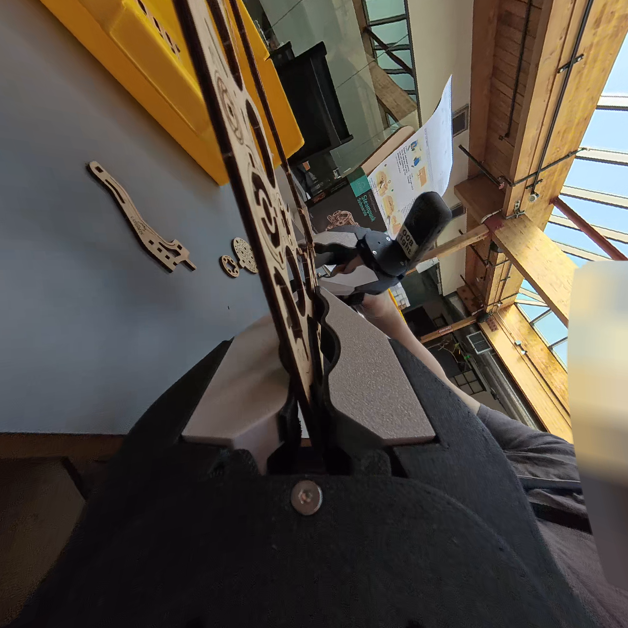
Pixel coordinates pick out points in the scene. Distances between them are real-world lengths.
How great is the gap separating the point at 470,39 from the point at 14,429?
5505mm

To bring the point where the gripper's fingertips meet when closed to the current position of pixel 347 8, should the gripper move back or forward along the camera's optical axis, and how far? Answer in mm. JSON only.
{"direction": "forward", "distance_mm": 2931}

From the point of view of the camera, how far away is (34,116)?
0.132 m

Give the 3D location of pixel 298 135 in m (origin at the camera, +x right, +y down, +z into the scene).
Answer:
(-0.016, -0.185, 0.273)

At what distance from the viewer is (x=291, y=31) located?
10.150 feet

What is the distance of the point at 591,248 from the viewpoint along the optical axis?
4.760 meters

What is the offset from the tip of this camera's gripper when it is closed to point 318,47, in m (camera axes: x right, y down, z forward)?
(0.017, -1.044, 0.893)

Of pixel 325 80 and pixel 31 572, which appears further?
pixel 325 80

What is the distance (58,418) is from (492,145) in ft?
20.735

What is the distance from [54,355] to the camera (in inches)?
3.89

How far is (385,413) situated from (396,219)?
35.81 inches

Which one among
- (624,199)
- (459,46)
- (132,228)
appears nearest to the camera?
(132,228)

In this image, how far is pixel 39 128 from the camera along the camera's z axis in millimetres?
132

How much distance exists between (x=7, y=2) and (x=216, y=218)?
0.510 ft

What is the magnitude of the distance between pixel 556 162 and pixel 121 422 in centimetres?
572.1

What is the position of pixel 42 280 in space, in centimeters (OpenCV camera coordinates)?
(-10.9, -1.3, 10.5)

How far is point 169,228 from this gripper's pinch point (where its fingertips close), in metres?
0.117

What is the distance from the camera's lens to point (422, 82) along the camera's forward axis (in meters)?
3.802

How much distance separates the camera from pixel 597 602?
0.206 m

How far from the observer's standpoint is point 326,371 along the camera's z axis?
0.107 metres

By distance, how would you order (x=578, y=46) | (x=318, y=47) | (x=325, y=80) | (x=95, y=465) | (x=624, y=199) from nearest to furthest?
(x=95, y=465)
(x=318, y=47)
(x=325, y=80)
(x=578, y=46)
(x=624, y=199)

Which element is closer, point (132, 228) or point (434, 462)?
point (434, 462)

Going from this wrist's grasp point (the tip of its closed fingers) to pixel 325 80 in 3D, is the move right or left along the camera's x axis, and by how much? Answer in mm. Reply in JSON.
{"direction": "right", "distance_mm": 52}

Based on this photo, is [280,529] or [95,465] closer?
[280,529]

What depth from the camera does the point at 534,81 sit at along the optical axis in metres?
2.926

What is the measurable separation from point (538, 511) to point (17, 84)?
537 mm

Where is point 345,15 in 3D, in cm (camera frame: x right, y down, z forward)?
(37.9, -353.9, 312.8)
